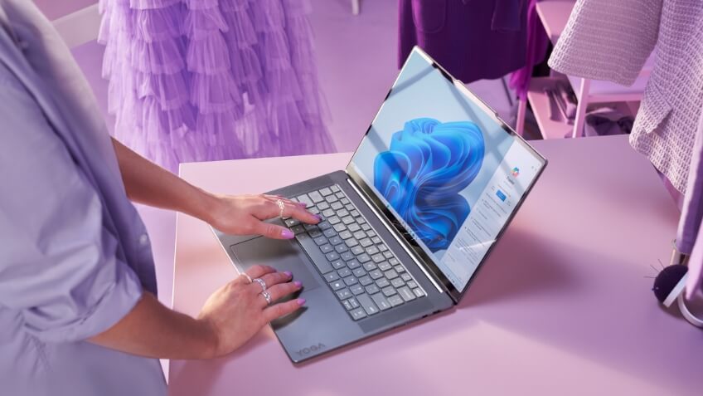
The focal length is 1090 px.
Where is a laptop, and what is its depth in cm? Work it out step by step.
Position in the image: (398, 214)
Edge pixels: (281, 344), (495, 112)
Size in pixels = sqrt((495 - 281)**2 + (344 - 112)**2) = 316 px
Physical size ~ 41.2 cm
Distance = focal length * physical size / size in pixels = 1090 * 41.2 / 316 = 142.1 cm
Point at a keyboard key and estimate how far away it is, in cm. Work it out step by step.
Position in the image: (314, 253)
Edge pixels: (300, 235), (328, 271)
Size in pixels = sqrt((328 - 300)**2 + (271 - 235)**2) = 46 px
Physical size ~ 6.1 cm
Distance = focal length * physical size / size in pixels = 1090 * 6.1 / 46 = 144.5 cm
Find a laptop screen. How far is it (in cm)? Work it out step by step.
Position in the image: (444, 168)
Edge pixels: (404, 65), (482, 259)
Size in pixels = sqrt((482 - 404)**2 + (259 - 65)**2) = 209 px
Physical size ~ 27.4 cm
Distance = focal length * physical size / size in pixels = 1090 * 27.4 / 209 = 142.9 cm
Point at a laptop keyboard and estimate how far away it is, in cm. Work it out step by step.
Position in the image: (352, 256)
Edge pixels: (303, 194), (394, 305)
Size in pixels = sqrt((394 - 303)**2 + (305 - 194)**2) = 144 px
Physical size ~ 18.9 cm
Distance = focal length * physical size / size in pixels = 1090 * 18.9 / 144 = 143.1 cm
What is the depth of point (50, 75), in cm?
116.6
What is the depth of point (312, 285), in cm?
140.9
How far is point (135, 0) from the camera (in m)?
1.877
